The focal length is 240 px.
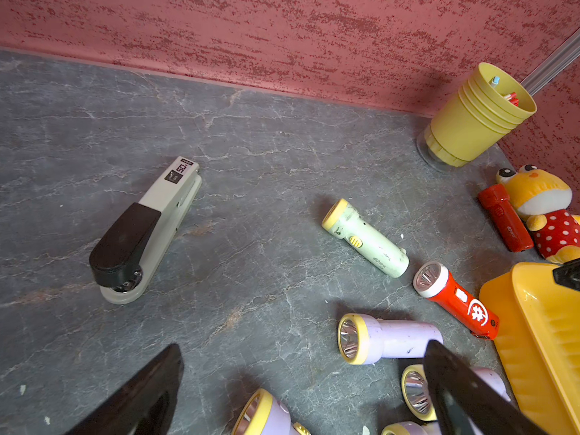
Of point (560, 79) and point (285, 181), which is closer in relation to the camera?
point (285, 181)

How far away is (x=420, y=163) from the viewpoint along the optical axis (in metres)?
0.477

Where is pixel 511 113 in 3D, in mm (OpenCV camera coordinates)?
(345, -151, 359)

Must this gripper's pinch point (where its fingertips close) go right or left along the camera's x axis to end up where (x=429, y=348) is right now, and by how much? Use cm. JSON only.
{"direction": "right", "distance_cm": 4.7}

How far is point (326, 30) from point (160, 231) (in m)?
0.384

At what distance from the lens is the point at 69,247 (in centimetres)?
24.5

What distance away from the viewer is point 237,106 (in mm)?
400

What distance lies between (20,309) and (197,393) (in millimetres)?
159

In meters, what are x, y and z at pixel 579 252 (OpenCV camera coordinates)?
(0.506, 0.058, 0.397)

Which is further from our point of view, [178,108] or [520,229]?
[520,229]

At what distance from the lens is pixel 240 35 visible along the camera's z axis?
0.385 metres

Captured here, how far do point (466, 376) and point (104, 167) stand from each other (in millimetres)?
358

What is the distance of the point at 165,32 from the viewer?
1.199 feet

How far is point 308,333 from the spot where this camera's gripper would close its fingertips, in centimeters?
18.7

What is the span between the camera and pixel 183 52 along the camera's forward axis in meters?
0.393

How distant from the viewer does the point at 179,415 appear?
210mm

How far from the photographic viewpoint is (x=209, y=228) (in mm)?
293

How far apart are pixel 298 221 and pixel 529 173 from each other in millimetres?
493

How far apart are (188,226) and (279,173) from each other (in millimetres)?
144

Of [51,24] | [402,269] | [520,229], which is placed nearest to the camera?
[402,269]

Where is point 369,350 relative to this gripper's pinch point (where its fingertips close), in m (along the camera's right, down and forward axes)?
(0.073, 0.072, 0.139)

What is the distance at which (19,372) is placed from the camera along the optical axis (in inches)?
7.79

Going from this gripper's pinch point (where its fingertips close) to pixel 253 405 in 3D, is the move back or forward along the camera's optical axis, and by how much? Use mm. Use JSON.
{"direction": "forward", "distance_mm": 107}

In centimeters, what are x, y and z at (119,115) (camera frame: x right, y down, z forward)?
(-22.0, -12.4, 33.0)

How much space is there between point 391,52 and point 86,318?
1.882ft

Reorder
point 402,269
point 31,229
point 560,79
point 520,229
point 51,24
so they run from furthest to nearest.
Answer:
point 560,79, point 520,229, point 51,24, point 402,269, point 31,229

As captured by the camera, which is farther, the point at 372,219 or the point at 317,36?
the point at 317,36
